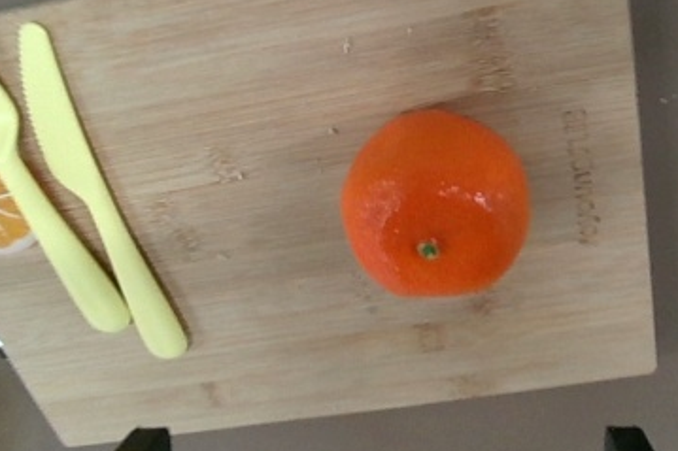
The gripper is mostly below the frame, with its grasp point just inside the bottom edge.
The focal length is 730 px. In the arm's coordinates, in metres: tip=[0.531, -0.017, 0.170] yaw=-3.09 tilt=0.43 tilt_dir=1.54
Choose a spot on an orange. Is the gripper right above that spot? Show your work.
Orange: pixel (437, 204)
Where the gripper would land: (416, 185)
Error right in the picture ≈ 0.008 m
Error up in the picture ≈ -0.006 m
Picture right, in the arm's axes = (cos(yaw), sin(yaw)) = (cos(-3.09), sin(-3.09)) = (-0.999, -0.052)
Picture up, in the arm's axes = (-sin(yaw), cos(yaw)) = (0.052, -0.999)
Move = error right × picture right + error up × picture up = 0.008 × (-0.999, -0.052) + (-0.006) × (0.052, -0.999) = (-0.008, 0.006) m
Goal = tip + move = (0.531, -0.017) + (-0.008, 0.006) = (0.523, -0.011) m
Distance to move = √((-0.008)² + 0.006²) = 0.010 m
Lined up (within 0.02 m)? 0.010 < 0.02, so yes
